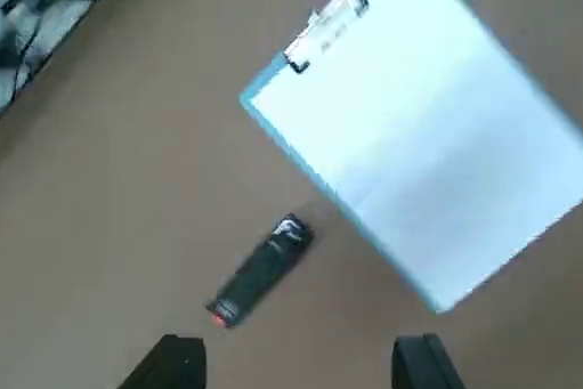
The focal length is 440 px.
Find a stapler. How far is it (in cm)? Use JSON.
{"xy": [259, 272], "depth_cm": 40.4}
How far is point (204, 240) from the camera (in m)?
0.47
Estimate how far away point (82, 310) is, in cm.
50.0
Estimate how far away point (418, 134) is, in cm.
43.7
